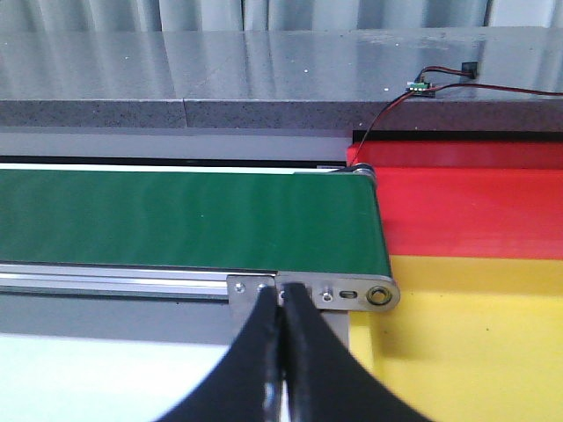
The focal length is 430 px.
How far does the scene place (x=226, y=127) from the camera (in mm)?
571

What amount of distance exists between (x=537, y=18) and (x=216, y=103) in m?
0.832

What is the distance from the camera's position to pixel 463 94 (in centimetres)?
54.3

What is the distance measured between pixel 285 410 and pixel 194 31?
1.046m

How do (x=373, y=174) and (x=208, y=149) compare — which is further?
(x=208, y=149)

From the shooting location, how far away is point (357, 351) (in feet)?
0.929

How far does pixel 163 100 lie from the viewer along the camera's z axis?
570mm

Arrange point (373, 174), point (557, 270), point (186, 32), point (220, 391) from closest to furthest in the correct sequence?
point (220, 391) < point (557, 270) < point (373, 174) < point (186, 32)

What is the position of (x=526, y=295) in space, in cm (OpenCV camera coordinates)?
(20.2, 7.7, 35.7)

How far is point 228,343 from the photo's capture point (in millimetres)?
327

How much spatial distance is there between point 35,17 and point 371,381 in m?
1.369

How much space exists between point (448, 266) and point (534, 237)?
12.9cm

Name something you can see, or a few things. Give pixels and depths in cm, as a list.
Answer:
- red tray [466,207]: 48.2 cm
- small wired circuit board [418,86]: 53.9 cm
- yellow tray [475,344]: 31.6 cm

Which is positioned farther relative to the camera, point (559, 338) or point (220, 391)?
point (559, 338)

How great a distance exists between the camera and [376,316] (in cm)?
34.2

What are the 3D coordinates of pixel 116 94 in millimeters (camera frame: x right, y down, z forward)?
(-222, -146, 597)

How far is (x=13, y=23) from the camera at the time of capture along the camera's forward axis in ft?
3.819

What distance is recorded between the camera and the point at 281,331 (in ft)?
0.292
